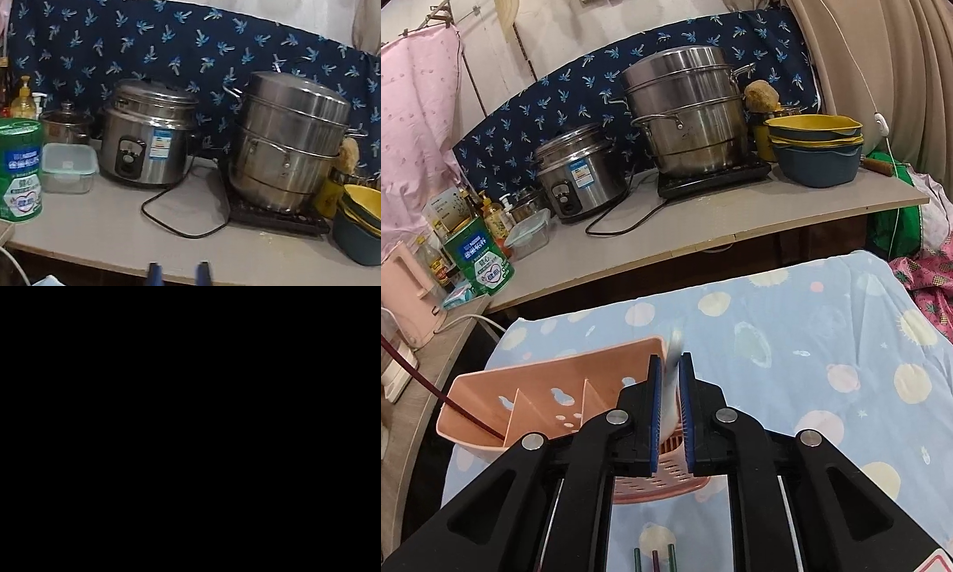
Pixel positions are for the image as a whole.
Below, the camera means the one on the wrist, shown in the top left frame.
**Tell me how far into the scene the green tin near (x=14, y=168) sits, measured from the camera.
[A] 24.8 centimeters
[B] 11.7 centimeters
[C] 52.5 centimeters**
[C]

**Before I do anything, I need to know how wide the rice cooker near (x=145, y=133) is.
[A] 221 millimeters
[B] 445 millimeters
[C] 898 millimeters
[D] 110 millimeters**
[A]

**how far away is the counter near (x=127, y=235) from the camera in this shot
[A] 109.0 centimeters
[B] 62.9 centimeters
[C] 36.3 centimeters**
[B]

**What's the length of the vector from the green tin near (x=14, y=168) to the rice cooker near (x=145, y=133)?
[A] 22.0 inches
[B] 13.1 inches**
[B]

